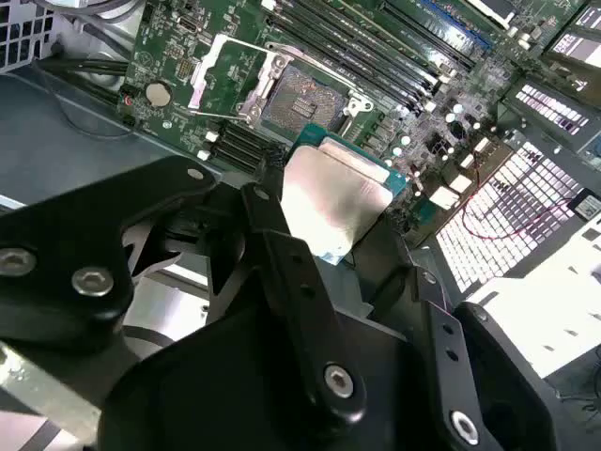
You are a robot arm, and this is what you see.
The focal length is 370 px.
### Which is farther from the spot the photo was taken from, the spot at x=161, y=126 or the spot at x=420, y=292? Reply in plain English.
Ranking the spot at x=161, y=126 and the spot at x=420, y=292 by depth, the farther comes out as the spot at x=161, y=126.

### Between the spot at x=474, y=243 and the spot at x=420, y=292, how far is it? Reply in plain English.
As the crow flies, the spot at x=420, y=292 to the spot at x=474, y=243 is 22.2 cm.

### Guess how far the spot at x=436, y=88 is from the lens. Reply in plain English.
The spot at x=436, y=88 sits 30.3 cm from the camera.

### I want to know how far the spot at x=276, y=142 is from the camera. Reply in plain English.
The camera sees the spot at x=276, y=142 at a depth of 33.6 cm.

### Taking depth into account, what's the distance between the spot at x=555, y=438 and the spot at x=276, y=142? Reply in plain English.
As the crow flies, the spot at x=555, y=438 to the spot at x=276, y=142 is 29.4 cm.

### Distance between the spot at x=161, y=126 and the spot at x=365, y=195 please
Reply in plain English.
The real-world distance between the spot at x=161, y=126 and the spot at x=365, y=195 is approximately 25.2 cm.

